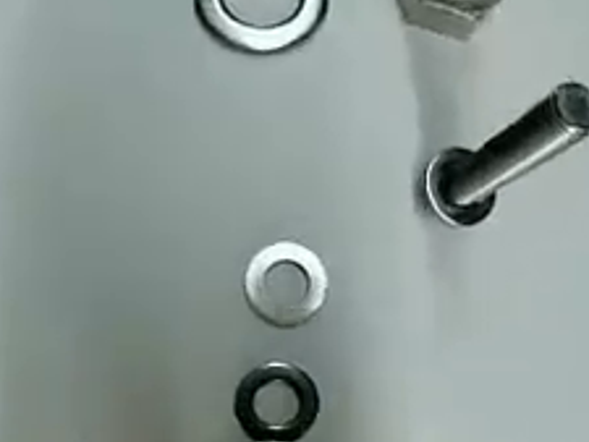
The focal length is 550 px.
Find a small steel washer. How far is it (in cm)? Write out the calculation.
Position in the image: (281, 312)
Endpoints: (285, 241), (285, 325)
Size in pixels = 325 - 241 = 84 px
Real size ~ 2.0 cm
Distance from the camera = focal length * real size / size in pixels = 550 * 2.0 / 84 = 13.1 cm
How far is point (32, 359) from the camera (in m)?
0.127
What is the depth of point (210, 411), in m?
0.125
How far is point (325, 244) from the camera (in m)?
0.131
